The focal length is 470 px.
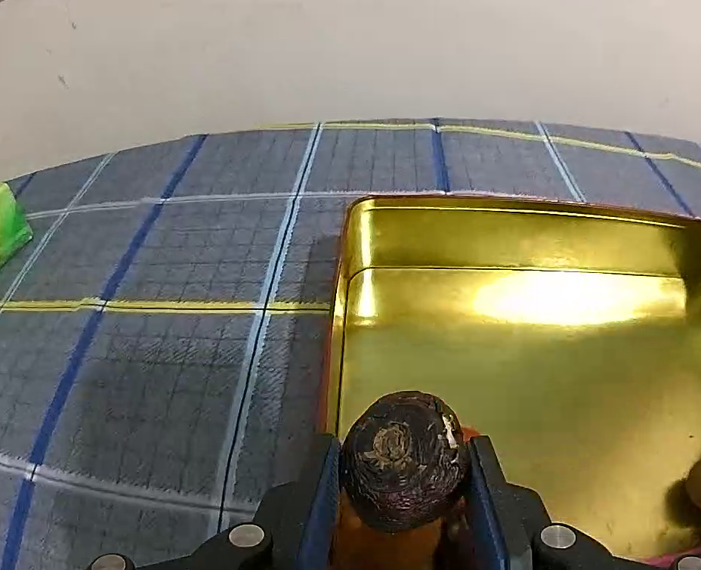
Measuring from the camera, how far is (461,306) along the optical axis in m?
0.236

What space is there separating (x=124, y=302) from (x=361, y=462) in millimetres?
207

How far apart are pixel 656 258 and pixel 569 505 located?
6.48 inches

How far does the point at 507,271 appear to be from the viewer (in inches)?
9.89

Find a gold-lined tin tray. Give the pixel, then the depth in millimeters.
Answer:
[511,205], 223 millimeters

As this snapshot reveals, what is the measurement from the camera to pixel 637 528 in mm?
143

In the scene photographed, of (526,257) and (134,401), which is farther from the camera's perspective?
(526,257)

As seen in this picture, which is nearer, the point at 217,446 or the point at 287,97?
the point at 217,446

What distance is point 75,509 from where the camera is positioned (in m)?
0.163

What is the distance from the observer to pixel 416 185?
0.325 meters

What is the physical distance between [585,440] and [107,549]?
0.212m

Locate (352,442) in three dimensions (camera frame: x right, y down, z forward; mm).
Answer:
(0, 39, 111)

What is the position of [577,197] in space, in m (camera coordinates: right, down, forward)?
(0.167, -0.068, 0.313)

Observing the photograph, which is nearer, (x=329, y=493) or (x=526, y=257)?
(x=329, y=493)

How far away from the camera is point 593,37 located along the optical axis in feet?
1.457

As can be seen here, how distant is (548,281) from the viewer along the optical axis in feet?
0.803

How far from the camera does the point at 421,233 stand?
240 mm

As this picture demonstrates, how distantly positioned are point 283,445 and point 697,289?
10.33 inches
